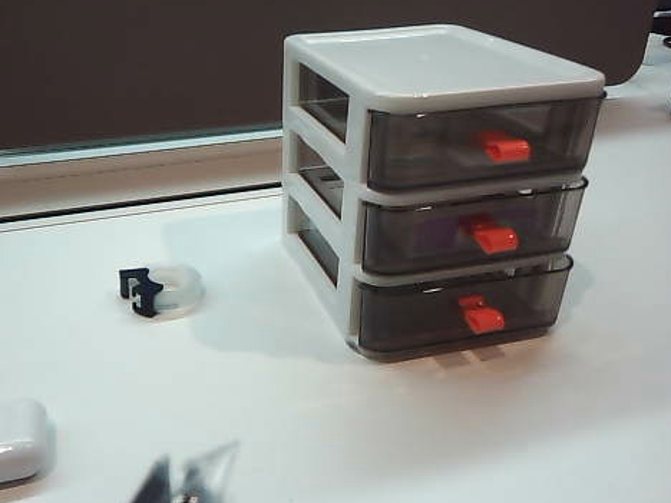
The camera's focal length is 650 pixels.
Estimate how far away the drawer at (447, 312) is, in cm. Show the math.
Real span: about 12.0 cm
Endpoints: (360, 325), (561, 296)
Span in pixels = sqrt((561 - 360)^2 + (325 - 296)^2) = 203 px
Distance = focal length * real span / span in pixels = 650 * 12.0 / 203 = 38.4 cm
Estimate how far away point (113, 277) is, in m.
0.458
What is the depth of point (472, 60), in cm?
35.8
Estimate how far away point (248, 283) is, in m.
0.451
